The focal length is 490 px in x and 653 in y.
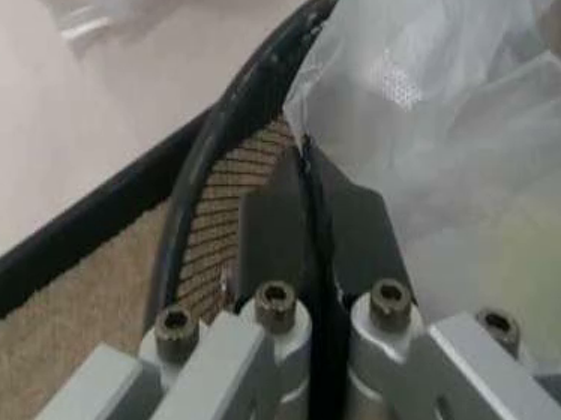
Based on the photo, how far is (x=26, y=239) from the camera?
42.4 cm

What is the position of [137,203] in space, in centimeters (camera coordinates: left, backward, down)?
(13.8, -46.5, -0.5)

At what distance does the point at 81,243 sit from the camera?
45.5cm

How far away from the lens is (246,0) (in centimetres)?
41.2

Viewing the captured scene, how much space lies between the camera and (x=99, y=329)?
1.421 feet

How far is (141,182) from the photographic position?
1.495 feet

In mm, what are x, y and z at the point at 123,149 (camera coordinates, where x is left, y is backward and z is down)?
(140, -429, -41)

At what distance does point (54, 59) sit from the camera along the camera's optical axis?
35.1 centimetres

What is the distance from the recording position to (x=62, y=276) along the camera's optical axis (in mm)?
462

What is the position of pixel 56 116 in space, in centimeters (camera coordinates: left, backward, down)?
(17.9, -37.7, -5.6)

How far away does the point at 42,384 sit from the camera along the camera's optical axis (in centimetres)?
41.9

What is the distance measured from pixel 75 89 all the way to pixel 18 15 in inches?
2.43

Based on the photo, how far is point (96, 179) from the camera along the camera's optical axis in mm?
430

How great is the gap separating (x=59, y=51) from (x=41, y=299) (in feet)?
0.637
